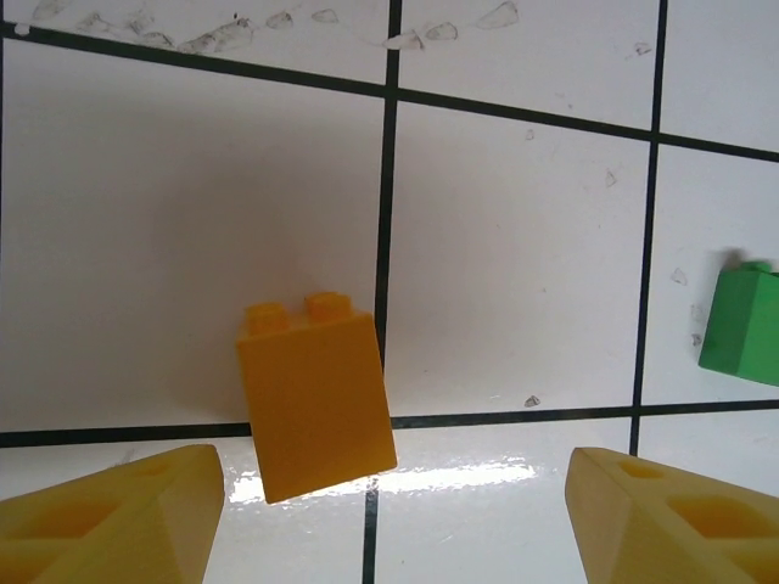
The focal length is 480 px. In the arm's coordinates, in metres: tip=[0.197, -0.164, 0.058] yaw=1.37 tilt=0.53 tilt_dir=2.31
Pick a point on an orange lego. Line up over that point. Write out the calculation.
Orange lego: at (314, 403)
Spot straight below the gripper: (366, 437)
Error right in the image ≈ -0.011 m
Error up in the image ≈ 0.009 m
Image right, in the arm's axes = (cos(yaw), sin(yaw)) = (cos(1.37), sin(1.37)) = (0.199, 0.980)
Image up, in the arm's axes = (-sin(yaw), cos(yaw)) = (-0.980, 0.199)
Move = error right × image right + error up × image up = -0.011 × (0.199, 0.980) + 0.009 × (-0.980, 0.199) = (-0.011, -0.009) m
Goal = tip + move = (0.197, -0.164) + (-0.011, -0.009) = (0.186, -0.173) m
Length of the move = √((-0.011)² + (-0.009)²) = 0.014 m
Already lined up (within 0.02 m)? 0.014 < 0.02, so yes
